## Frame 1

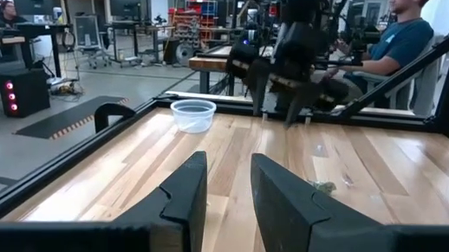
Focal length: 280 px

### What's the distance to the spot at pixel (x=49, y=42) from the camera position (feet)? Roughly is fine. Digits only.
12

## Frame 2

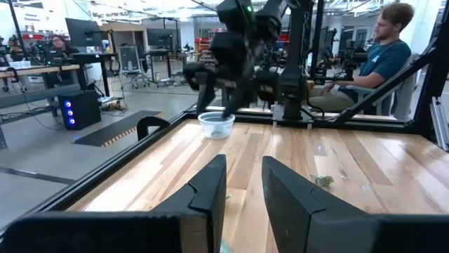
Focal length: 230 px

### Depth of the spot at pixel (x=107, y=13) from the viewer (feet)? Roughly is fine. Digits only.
14

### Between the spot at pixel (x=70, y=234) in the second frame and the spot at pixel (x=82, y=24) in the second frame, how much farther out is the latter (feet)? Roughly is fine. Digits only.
10

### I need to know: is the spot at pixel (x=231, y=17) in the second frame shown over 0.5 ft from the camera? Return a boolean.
True

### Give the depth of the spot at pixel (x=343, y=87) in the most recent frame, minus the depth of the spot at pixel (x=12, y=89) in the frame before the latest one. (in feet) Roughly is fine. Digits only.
-4

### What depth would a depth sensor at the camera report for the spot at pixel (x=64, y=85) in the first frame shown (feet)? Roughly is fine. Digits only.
12

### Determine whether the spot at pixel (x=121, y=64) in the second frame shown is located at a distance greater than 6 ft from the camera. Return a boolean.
True

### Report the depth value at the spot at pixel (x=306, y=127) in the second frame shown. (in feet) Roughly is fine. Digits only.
2

